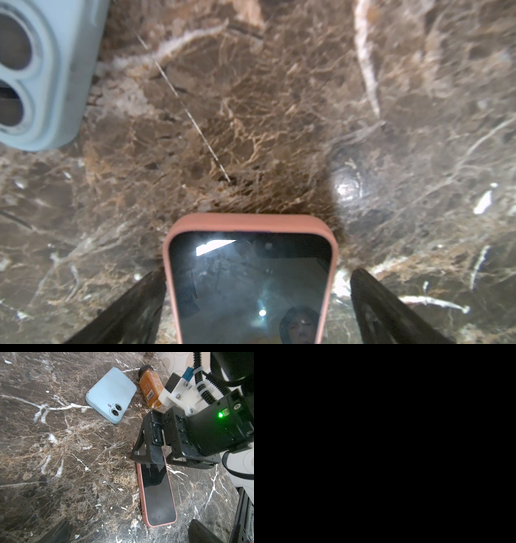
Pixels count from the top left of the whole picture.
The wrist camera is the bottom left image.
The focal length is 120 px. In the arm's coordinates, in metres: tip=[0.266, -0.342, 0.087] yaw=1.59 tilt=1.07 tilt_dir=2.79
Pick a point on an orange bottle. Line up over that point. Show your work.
Orange bottle: pixel (150, 389)
Where the gripper would land: (93, 528)
Gap right in the image ≈ 0.100 m
Gap up in the image ≈ 0.296 m
Image right, in the arm's axes = (cos(yaw), sin(yaw)) = (cos(1.59), sin(1.59)) = (-0.019, 1.000)
Image up, in the arm's axes = (-sin(yaw), cos(yaw)) = (-1.000, -0.019)
Move = gap right * image right + gap up * image up = 0.100 * (-0.019, 1.000) + 0.296 * (-1.000, -0.019) = (-0.298, 0.094) m
New position = tip + move = (0.266, -0.342) + (-0.298, 0.094) = (-0.032, -0.248) m
Length of the move = sqrt((-0.298)^2 + 0.094^2) = 0.312 m
Lined up to begin with (within 0.02 m)? 0.312 >= 0.02, so no
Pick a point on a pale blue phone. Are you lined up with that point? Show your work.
Pale blue phone: pixel (110, 394)
Where the gripper would land: (93, 528)
Gap right in the image ≈ 0.000 m
Gap up in the image ≈ 0.226 m
Image right, in the arm's axes = (cos(yaw), sin(yaw)) = (cos(1.59), sin(1.59)) = (-0.019, 1.000)
Image up, in the arm's axes = (-sin(yaw), cos(yaw)) = (-1.000, -0.019)
Move = gap right * image right + gap up * image up = 0.000 * (-0.019, 1.000) + 0.226 * (-1.000, -0.019) = (-0.226, -0.004) m
New position = tip + move = (0.266, -0.342) + (-0.226, -0.004) = (0.040, -0.346) m
Length of the move = sqrt((-0.226)^2 + (-0.004)^2) = 0.226 m
Lined up (within 0.02 m)? 0.226 >= 0.02, so no
